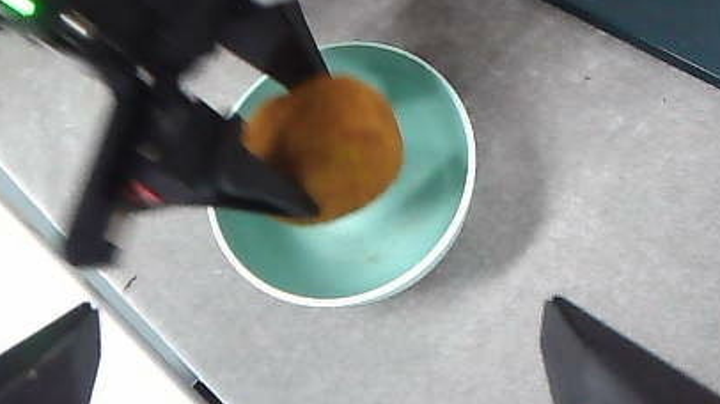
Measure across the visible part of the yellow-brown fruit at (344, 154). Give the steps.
Actual span ≈ 5.3 cm
Edge pixels: (289, 90), (380, 196)
Span in the image = sqrt((380 - 289)^2 + (196 - 90)^2) = 140 px
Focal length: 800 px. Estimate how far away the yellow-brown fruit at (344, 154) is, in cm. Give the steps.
Depth = focal length * actual span / span in the image = 800 * 5.3 / 140 = 30.3 cm
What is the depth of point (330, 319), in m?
0.372
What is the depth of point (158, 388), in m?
0.383
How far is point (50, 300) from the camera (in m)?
0.420
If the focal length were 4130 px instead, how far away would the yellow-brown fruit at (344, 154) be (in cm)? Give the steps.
Depth = focal length * actual span / span in the image = 4130 * 5.3 / 140 = 156.3 cm
